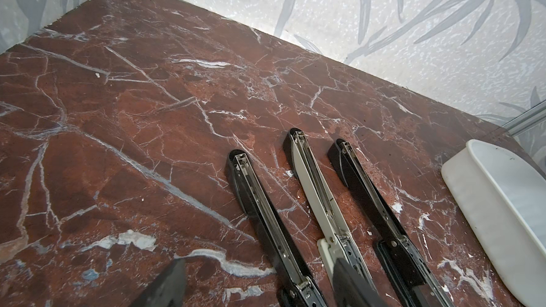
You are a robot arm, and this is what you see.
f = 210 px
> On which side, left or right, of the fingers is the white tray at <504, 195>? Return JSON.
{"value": "right"}
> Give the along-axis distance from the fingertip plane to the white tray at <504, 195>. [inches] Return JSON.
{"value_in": 6.6}
